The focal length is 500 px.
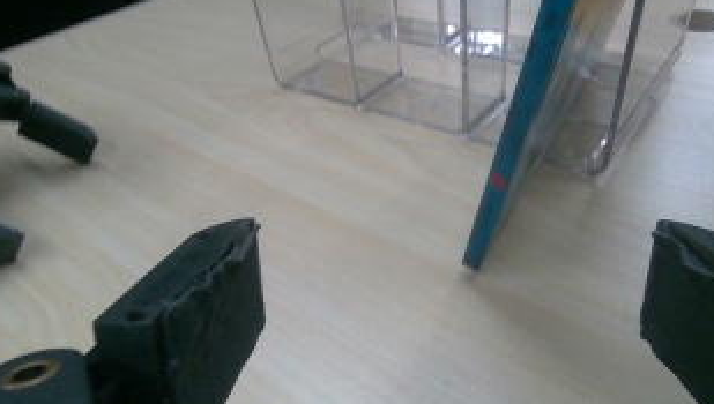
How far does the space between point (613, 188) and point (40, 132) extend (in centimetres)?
32.5

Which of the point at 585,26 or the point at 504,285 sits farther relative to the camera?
the point at 504,285

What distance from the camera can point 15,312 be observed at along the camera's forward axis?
24.2 centimetres

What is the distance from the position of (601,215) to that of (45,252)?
0.914 feet

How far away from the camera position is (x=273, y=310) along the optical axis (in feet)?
0.71

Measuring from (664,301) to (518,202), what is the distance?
0.533 ft

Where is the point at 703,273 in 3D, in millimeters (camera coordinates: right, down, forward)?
(53, 11, 72)

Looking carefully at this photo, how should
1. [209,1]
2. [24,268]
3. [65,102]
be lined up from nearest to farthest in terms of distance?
1. [24,268]
2. [65,102]
3. [209,1]

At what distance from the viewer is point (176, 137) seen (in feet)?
1.13

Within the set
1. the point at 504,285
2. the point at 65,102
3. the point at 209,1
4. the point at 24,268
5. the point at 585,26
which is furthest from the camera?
the point at 209,1

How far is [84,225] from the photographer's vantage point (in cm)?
28.7

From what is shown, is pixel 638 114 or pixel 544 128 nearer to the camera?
pixel 544 128

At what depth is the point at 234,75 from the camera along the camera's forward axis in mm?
406

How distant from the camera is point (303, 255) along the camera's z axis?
240mm

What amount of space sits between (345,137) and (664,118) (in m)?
0.19

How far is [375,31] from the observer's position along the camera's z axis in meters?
0.31

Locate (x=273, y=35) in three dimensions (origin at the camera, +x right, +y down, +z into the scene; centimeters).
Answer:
(-5.6, -11.4, 35.2)

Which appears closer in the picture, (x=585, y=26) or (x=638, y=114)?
(x=585, y=26)

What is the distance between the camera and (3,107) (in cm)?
29.8

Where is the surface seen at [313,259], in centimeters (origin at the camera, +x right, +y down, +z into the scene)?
(-2.0, 2.7, 23.6)

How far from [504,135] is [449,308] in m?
0.08

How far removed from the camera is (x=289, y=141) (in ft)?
1.04

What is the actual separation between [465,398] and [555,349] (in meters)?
0.04
